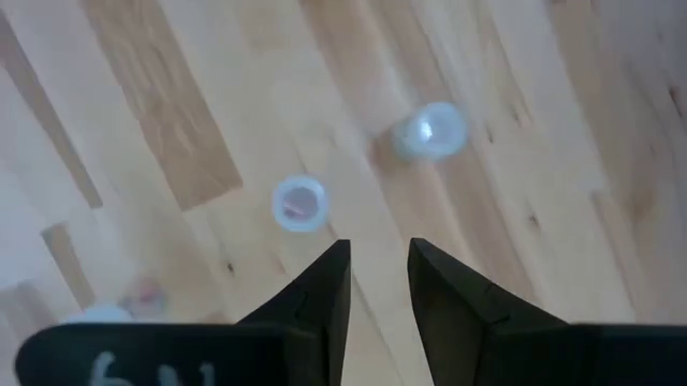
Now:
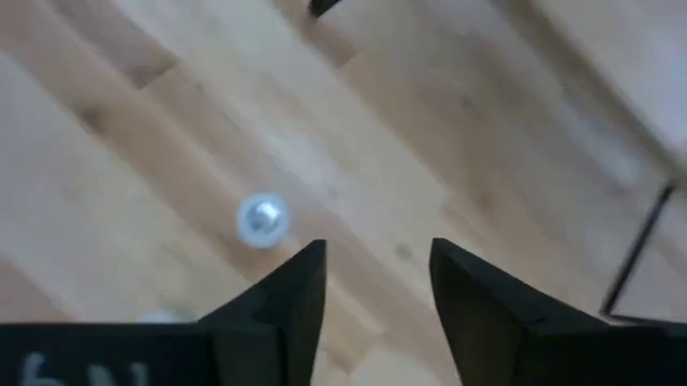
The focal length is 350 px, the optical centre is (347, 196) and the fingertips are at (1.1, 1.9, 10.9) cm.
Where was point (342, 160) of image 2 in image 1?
[513, 106]
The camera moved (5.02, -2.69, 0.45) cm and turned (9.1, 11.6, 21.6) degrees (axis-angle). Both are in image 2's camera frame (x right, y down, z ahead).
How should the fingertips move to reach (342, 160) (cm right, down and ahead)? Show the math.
Match in image 1: (513, 106)
Lens distortion: small
With the camera's turn undone = (513, 106) rotated by (-9.1, -11.6, -21.6) degrees = (400, 129)
Shift in x = 400 - 342 = 58 px
Pixels from centre = 400 - 347 = 53 px
Depth = (focal length * move right - pixels from centre * move ahead) / shift = (350 * 5.02 - 53 * 0.45) / 58 = (1757 - 23.85) / 58 = 1733.15 / 58 = 29.9 cm
Right of the camera = (x - centre x) * depth / focal length = (342 - 347) * 29.9 / 350 = -0.4 cm
Down from the camera = (y - centre y) * depth / focal length = (160 - 196) * 29.9 / 350 = -3.1 cm
Offset = (right, down, depth) - fingertips = (-0.4, -3.1, 29.9) - (1.1, 1.9, 10.9) = (-1.5, -5.0, 19.0) cm
Is that point where the fingertips would close? no
